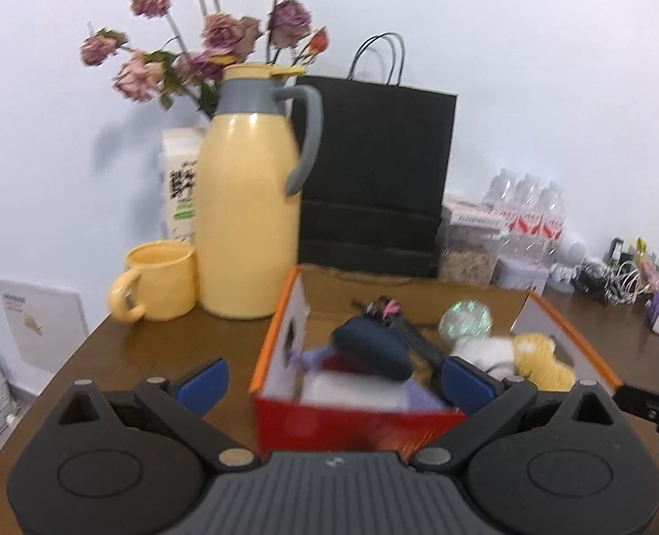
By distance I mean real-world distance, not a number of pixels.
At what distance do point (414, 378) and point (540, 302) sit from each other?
20.9 centimetres

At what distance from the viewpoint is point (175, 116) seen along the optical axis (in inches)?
22.20

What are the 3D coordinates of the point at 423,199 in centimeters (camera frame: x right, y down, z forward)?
(14.7, -10.8, 50.9)

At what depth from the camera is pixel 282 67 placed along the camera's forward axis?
33.4 cm

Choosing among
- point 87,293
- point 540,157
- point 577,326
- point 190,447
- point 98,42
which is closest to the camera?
point 190,447

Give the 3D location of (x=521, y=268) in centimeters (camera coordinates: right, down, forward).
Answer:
(34.4, 0.0, 53.3)

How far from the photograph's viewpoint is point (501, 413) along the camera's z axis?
0.072 m

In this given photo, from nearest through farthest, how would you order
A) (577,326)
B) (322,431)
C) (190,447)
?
1. (190,447)
2. (322,431)
3. (577,326)

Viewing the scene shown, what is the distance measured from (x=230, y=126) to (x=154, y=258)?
0.213 m

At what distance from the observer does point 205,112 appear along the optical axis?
0.454 metres

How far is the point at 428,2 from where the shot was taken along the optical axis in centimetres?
47.5

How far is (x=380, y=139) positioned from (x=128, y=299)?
16.88 inches

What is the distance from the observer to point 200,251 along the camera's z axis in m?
0.399

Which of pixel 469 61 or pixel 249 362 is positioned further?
pixel 469 61

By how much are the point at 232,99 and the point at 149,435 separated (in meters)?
0.378

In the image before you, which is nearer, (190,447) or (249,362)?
(190,447)

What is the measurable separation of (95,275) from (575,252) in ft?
3.676

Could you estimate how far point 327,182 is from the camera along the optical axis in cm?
51.2

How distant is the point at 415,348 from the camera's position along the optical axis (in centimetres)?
32.0

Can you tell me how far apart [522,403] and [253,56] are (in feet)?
2.115

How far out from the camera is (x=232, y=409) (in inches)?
10.78

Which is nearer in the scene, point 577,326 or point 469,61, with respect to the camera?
point 577,326

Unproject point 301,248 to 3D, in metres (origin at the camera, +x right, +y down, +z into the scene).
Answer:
(-0.046, -0.031, 0.545)
